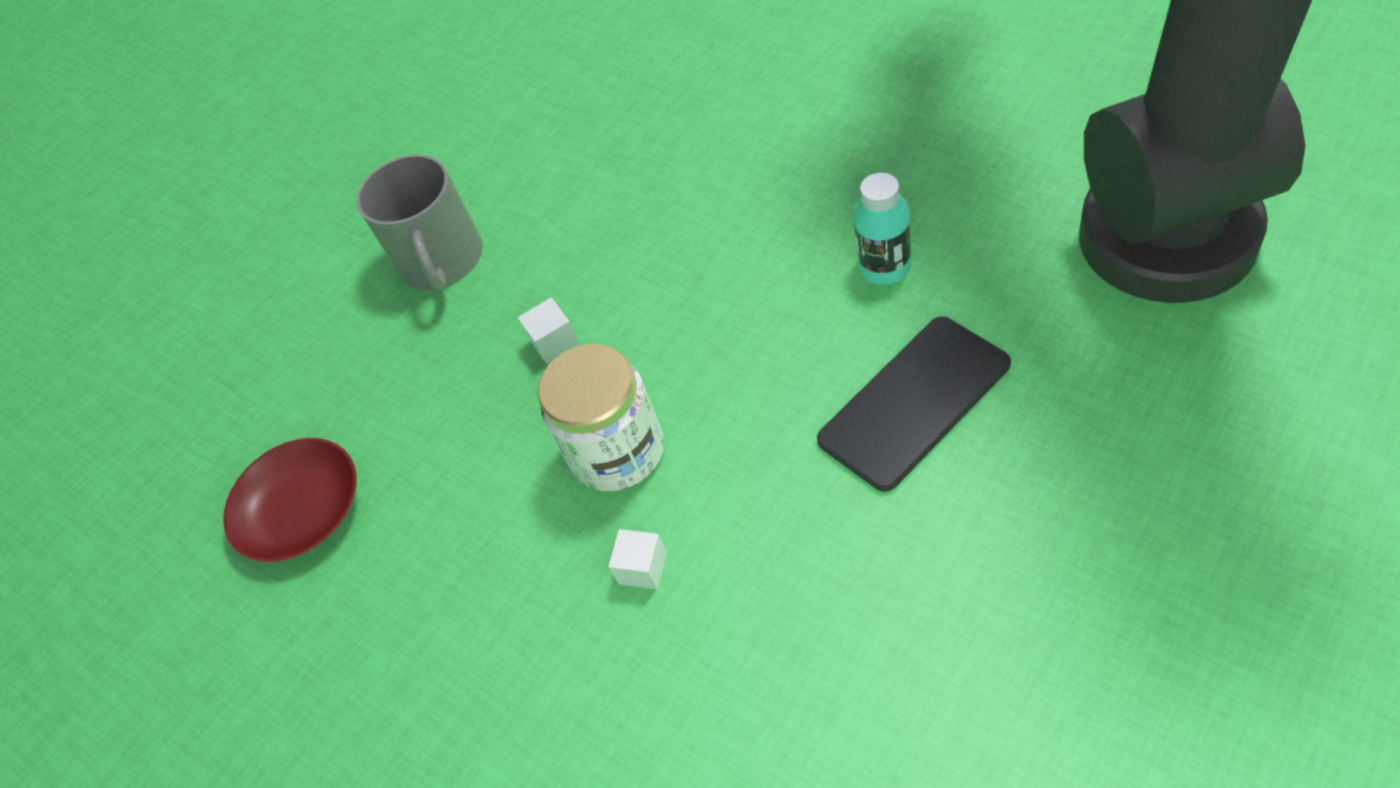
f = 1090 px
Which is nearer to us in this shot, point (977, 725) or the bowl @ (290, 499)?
point (977, 725)

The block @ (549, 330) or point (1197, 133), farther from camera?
the block @ (549, 330)

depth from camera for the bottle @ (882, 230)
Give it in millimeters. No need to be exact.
~884mm

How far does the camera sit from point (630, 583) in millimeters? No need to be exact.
~819mm

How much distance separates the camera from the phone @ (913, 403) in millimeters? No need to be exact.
~857mm

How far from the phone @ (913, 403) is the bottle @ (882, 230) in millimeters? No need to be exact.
~144mm

